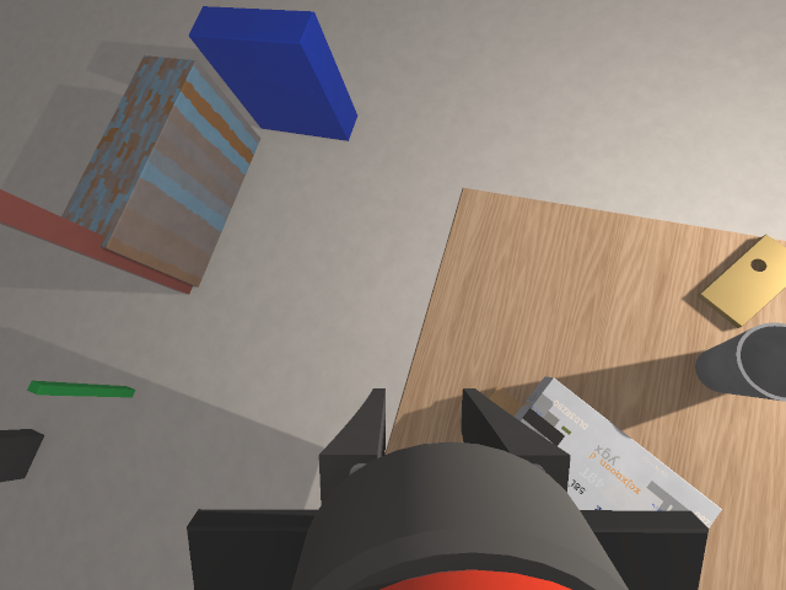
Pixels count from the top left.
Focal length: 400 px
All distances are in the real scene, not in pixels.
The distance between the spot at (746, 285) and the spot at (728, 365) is 13.2 centimetres.
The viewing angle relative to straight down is 20°.
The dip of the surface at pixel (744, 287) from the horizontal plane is 0°.
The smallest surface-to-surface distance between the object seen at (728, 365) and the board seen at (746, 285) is 2.7 centimetres.
